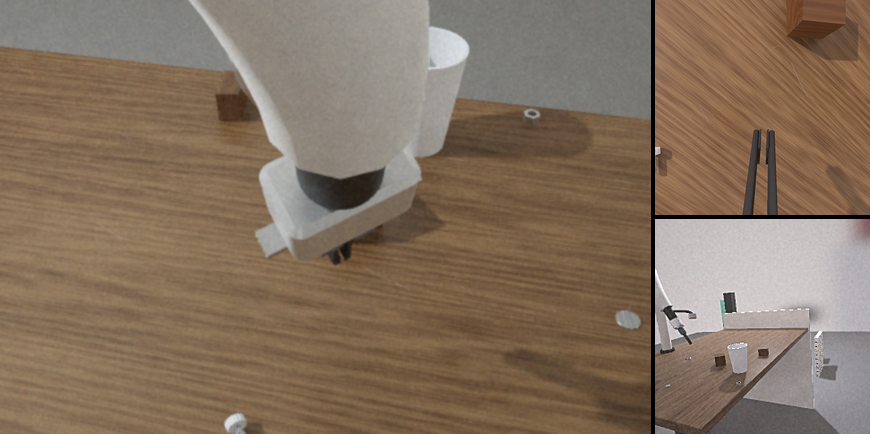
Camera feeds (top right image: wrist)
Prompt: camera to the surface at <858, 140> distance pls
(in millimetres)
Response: Roughly 265 mm.

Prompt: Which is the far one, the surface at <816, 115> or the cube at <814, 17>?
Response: The surface at <816, 115>.

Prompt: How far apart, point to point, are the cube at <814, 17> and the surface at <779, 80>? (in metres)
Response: Roughly 0.080 m.

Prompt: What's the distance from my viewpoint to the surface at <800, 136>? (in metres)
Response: Roughly 0.247 m.

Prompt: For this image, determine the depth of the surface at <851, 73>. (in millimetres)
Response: Roughly 260 mm.

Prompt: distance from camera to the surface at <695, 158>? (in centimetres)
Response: Roughly 22.1 cm.

